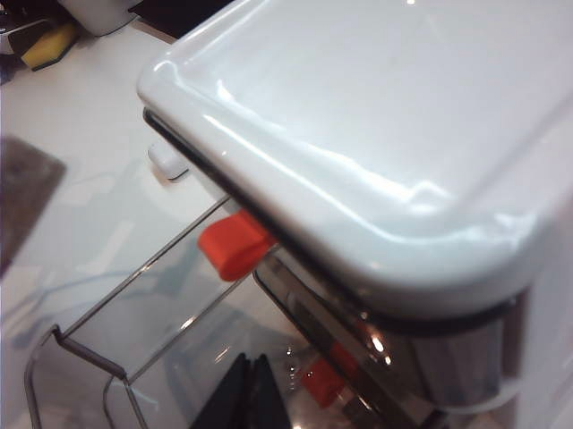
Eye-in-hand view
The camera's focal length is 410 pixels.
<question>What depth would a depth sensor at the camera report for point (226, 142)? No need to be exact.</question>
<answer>Approximately 9 centimeters</answer>
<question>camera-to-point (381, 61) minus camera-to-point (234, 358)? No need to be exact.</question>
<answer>Approximately -15 centimeters</answer>
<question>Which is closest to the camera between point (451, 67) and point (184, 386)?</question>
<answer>Point (451, 67)</answer>
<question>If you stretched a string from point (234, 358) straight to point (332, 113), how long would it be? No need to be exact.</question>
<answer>Approximately 19 centimeters</answer>
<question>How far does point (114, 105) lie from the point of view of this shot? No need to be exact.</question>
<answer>Approximately 55 centimeters</answer>
